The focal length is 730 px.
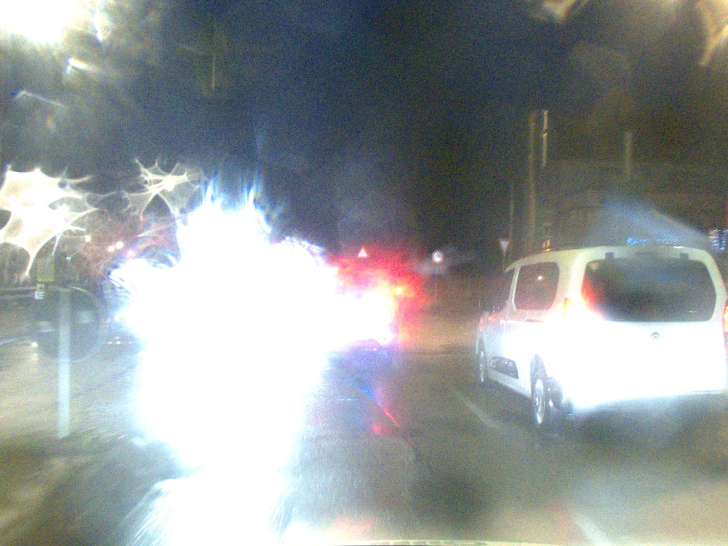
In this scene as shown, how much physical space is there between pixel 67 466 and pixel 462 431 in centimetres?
413

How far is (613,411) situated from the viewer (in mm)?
6170

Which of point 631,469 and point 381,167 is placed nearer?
point 631,469

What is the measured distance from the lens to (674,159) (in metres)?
42.3

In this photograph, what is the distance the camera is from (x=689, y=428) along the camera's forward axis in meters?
6.12

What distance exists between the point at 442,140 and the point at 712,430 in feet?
101

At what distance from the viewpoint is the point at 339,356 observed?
1240 cm

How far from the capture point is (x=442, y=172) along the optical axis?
35737mm

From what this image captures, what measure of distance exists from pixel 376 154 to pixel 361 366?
2618 centimetres

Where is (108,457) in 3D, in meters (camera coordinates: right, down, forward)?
(-2.07, 1.43, 6.06)

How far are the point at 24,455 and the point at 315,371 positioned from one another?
6652 millimetres

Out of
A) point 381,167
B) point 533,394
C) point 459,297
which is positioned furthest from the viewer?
point 381,167

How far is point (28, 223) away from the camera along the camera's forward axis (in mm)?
29250

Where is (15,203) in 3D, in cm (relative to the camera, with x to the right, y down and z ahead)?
(-1339, -255, 2877)

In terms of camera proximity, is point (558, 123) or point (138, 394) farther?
point (558, 123)

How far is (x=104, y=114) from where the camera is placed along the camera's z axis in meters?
41.2

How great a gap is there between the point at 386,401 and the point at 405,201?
23975mm

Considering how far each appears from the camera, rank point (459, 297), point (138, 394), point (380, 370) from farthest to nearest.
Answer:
point (459, 297), point (380, 370), point (138, 394)

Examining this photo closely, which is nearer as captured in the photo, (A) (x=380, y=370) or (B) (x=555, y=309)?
(B) (x=555, y=309)

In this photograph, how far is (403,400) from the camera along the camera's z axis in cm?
1035

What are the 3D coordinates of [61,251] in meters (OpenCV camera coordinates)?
(-12.01, -0.80, 29.66)

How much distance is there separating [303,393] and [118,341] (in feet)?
20.7

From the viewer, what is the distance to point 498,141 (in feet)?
129
